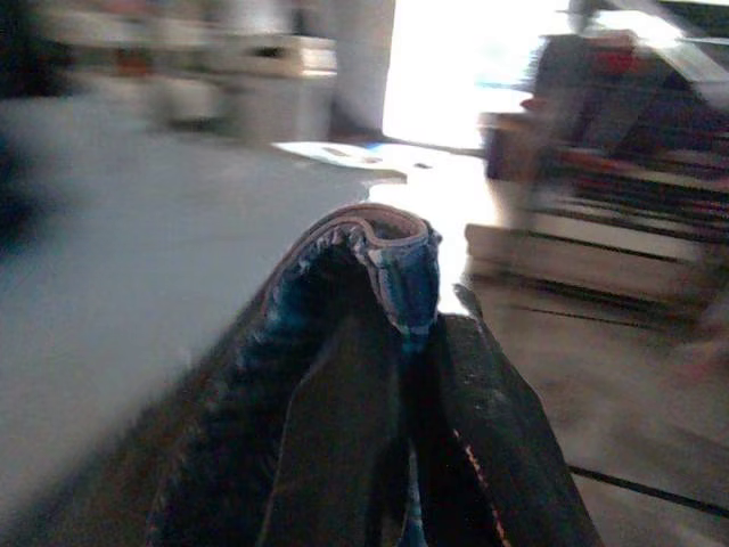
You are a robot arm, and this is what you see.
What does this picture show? It shows a dark gripper close up with bluish fabric bunched at its tip, in front of a motion-blurred room with a pale grey surface on the left and a bright opening at the back.
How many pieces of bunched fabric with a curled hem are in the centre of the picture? There is one piece of bunched fabric with a curled hem in the centre.
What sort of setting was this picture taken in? It was taken indoors, in a cluttered room with bright light coming in at the back.
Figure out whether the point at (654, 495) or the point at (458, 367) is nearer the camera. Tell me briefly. Looks like the point at (458, 367).
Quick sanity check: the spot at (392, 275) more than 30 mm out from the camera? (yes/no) Yes.
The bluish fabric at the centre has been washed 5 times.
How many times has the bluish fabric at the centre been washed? It has been washed 5 times.
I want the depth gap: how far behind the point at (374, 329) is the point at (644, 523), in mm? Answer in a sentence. The gap is 727 mm.
